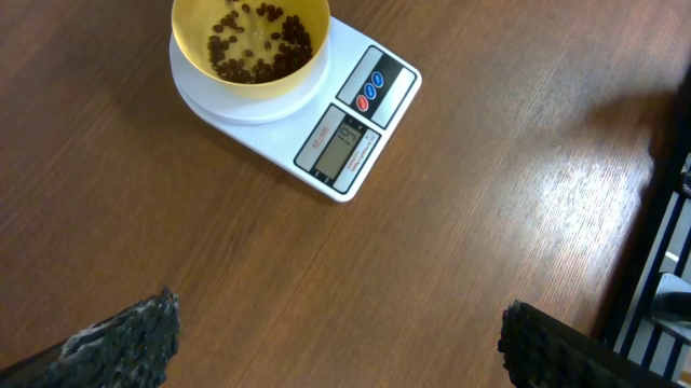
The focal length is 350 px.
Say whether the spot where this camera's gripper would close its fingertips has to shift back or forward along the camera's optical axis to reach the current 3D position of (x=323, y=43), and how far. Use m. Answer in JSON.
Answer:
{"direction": "forward", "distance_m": 0.171}

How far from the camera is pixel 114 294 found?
0.30m

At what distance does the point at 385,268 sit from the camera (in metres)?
0.32

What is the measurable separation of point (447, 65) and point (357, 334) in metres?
0.28

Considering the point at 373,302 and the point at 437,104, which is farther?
the point at 437,104

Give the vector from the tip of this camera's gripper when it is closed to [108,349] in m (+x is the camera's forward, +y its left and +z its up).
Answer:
(-0.027, 0.046, 0.003)

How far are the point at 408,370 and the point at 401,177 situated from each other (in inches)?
6.80

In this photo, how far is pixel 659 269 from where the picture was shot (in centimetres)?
32.3

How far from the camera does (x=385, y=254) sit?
321 mm

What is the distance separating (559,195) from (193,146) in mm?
359

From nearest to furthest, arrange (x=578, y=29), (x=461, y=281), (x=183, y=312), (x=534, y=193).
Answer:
(x=183, y=312) < (x=461, y=281) < (x=534, y=193) < (x=578, y=29)

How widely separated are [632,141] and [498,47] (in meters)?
0.17

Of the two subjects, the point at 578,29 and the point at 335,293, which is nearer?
the point at 335,293

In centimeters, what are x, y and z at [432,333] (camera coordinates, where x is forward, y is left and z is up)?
(31.0, -7.7, -12.4)

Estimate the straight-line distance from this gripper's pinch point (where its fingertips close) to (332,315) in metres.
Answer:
0.22

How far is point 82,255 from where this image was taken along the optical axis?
0.30 m

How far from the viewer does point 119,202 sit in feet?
1.03

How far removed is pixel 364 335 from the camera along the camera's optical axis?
1.003 ft

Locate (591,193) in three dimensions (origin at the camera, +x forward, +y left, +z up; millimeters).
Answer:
(348, -245, 1)

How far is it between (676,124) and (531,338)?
0.43 m

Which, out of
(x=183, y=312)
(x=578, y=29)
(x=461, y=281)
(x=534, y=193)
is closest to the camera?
(x=183, y=312)

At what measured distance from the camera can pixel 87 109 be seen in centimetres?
33.2

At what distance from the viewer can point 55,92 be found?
0.33 metres

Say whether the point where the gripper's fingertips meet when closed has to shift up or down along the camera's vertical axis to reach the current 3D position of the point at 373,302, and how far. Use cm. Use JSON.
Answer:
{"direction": "down", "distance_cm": 6.2}

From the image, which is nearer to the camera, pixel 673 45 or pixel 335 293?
pixel 335 293

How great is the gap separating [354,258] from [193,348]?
0.16 meters

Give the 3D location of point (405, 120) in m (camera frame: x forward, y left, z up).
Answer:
(0.350, -0.059, 0.074)
